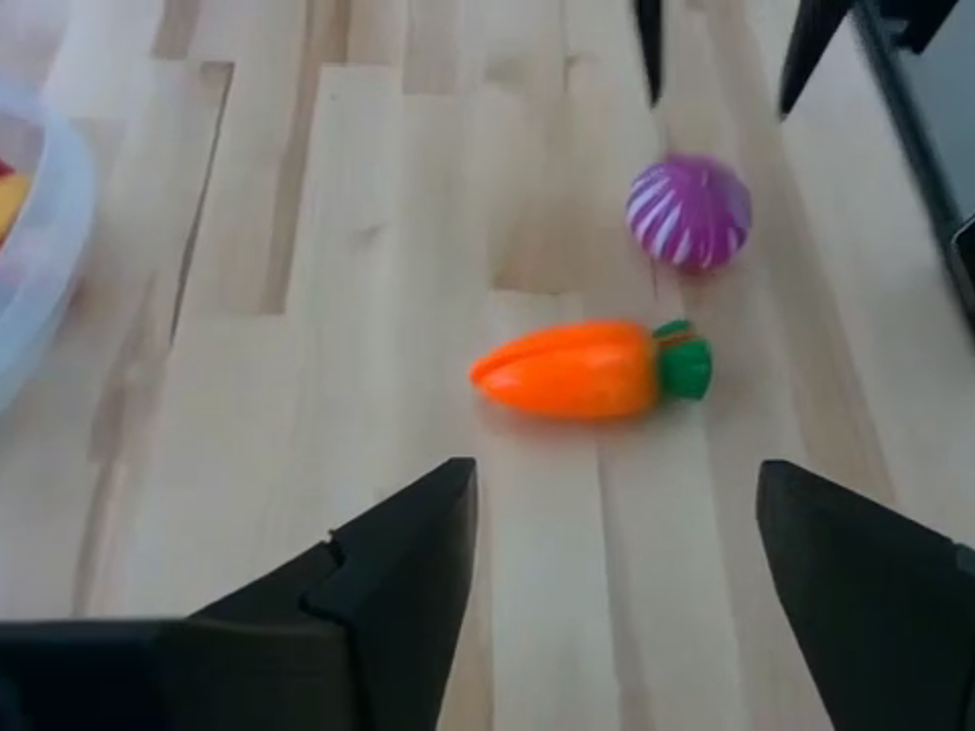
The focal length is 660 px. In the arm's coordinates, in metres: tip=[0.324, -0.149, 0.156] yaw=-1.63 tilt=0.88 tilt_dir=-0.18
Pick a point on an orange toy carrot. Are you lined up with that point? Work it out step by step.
Orange toy carrot: pixel (592, 368)
Spot straight below the gripper: (531, 627)
Offset right in the picture: about 0.017 m
Offset up in the picture: about 0.086 m
Picture right, in the arm's axes = (cos(yaw), sin(yaw)) = (cos(-1.63), sin(-1.63)) = (-0.059, -0.998)
Picture up, in the arm's axes = (-sin(yaw), cos(yaw)) = (0.998, -0.059)
Move = offset right * picture right + offset up * picture up = 0.017 * (-0.059, -0.998) + 0.086 * (0.998, -0.059) = (0.085, -0.022) m
Target = tip + move = (0.324, -0.149) + (0.085, -0.022) = (0.409, -0.171) m
Length of the move = sqrt(0.085^2 + (-0.022)^2) = 0.088 m
Lined up (within 0.02 m)? 0.088 >= 0.02, so no
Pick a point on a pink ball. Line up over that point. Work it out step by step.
Pink ball: pixel (687, 202)
Spot straight below the gripper: (531, 627)
Offset right in the picture: about 0.057 m
Offset up in the picture: about 0.164 m
Picture right, in the arm's axes = (cos(yaw), sin(yaw)) = (cos(-1.63), sin(-1.63)) = (-0.059, -0.998)
Picture up, in the arm's axes = (-sin(yaw), cos(yaw)) = (0.998, -0.059)
Move = offset right * picture right + offset up * picture up = 0.057 * (-0.059, -0.998) + 0.164 * (0.998, -0.059) = (0.160, -0.067) m
Target = tip + move = (0.324, -0.149) + (0.160, -0.067) = (0.484, -0.216) m
Length of the move = sqrt(0.160^2 + (-0.067)^2) = 0.173 m
Lined up before the move (within 0.02 m)? 0.173 >= 0.02, so no
